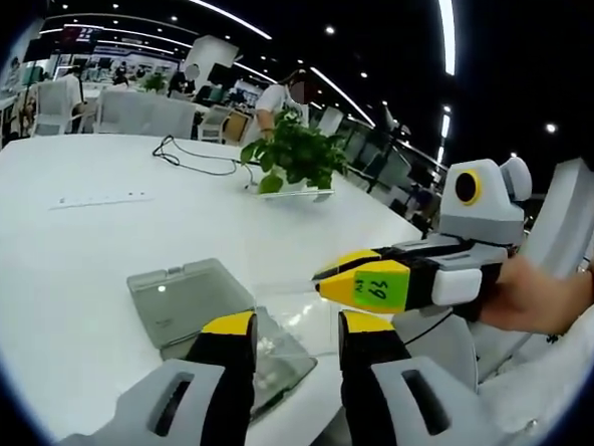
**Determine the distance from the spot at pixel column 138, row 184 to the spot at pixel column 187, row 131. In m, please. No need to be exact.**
Straight line: 0.70m.

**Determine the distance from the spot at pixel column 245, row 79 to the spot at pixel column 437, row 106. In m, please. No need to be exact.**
Straight line: 4.62m.

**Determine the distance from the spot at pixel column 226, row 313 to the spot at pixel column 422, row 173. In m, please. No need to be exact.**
Straight line: 5.38m.

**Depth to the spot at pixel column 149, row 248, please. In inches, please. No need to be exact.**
The camera is 12in from the spot at pixel column 149, row 248.

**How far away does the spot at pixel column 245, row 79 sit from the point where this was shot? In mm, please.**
Depth: 4486mm.

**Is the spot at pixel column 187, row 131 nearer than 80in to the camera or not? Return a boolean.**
True

